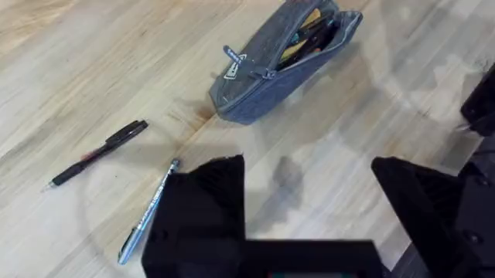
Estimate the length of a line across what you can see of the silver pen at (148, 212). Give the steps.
True size: about 14.4 cm
Edges: (119, 263), (179, 160)
Size in the image = sqrt((179 - 119)^2 + (263 - 160)^2) = 119 px
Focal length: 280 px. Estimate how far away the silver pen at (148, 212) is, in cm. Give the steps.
Depth = focal length * true size / size in the image = 280 * 14.4 / 119 = 33.9 cm
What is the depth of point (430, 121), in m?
0.476
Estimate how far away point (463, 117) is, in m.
0.493
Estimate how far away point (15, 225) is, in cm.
32.8
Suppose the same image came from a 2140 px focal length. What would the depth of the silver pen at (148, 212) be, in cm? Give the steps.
Depth = focal length * true size / size in the image = 2140 * 14.4 / 119 = 259.0 cm
